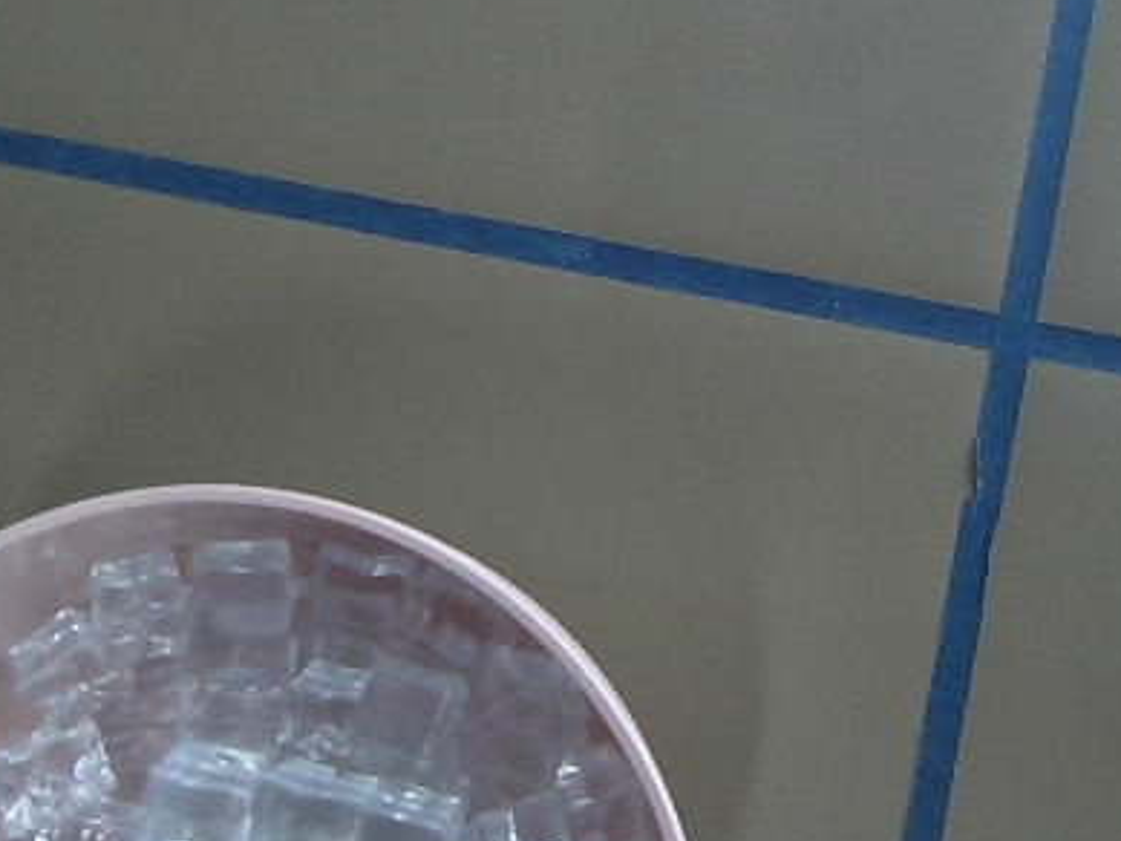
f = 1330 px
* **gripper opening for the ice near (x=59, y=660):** 0.020 meters
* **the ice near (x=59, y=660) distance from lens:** 0.306 meters
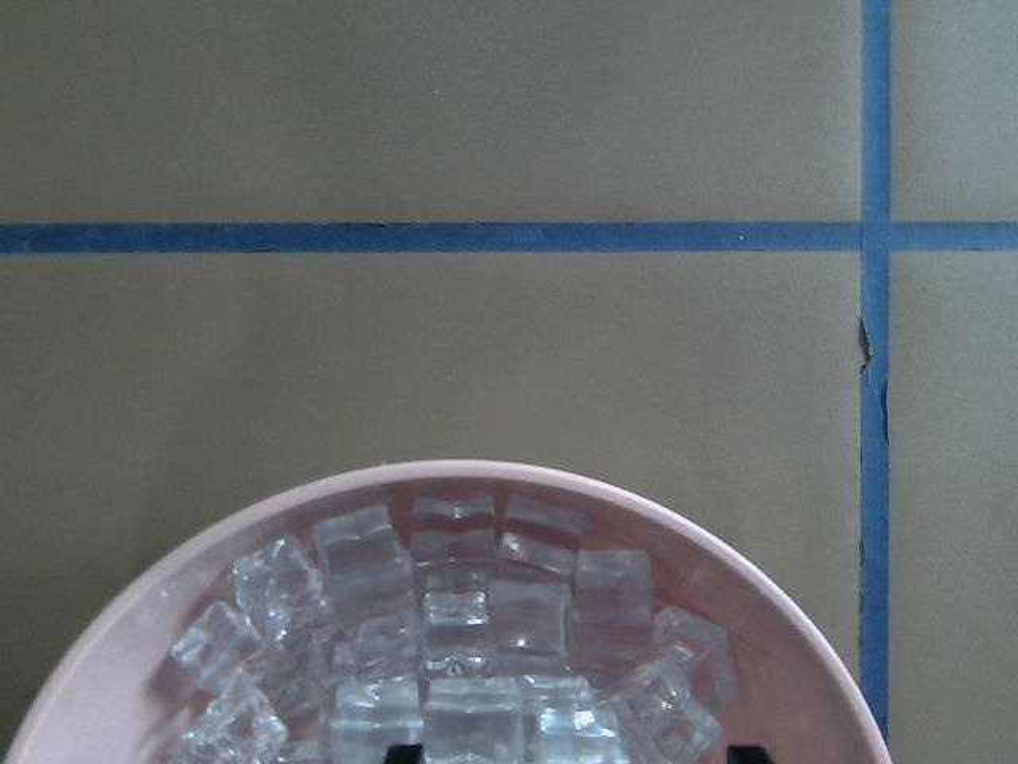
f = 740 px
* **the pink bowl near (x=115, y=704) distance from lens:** 0.181 meters
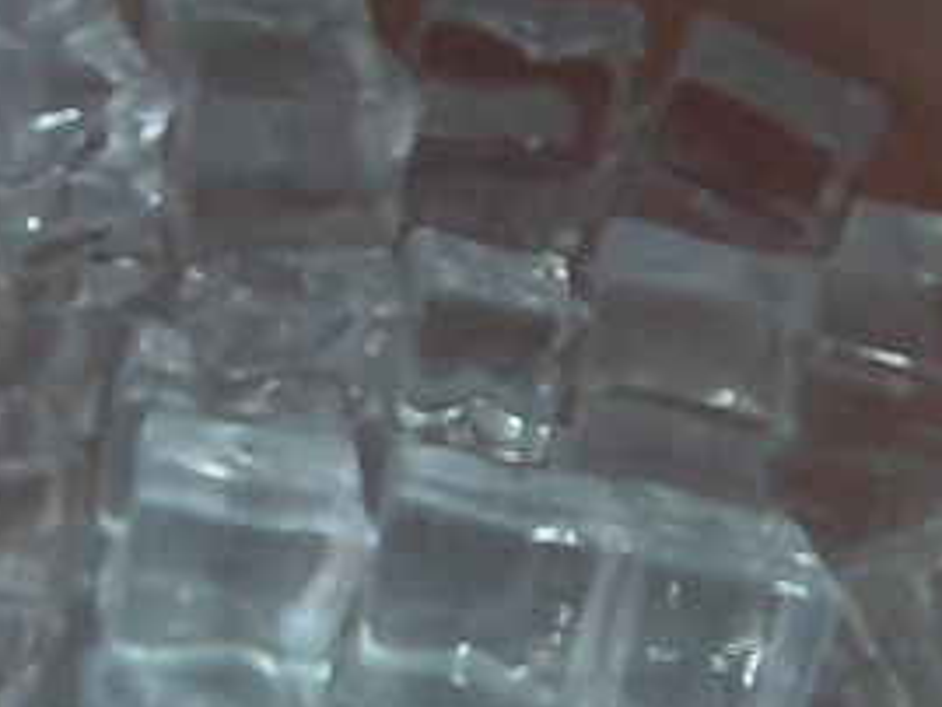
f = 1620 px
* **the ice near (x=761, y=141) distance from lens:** 0.167 meters
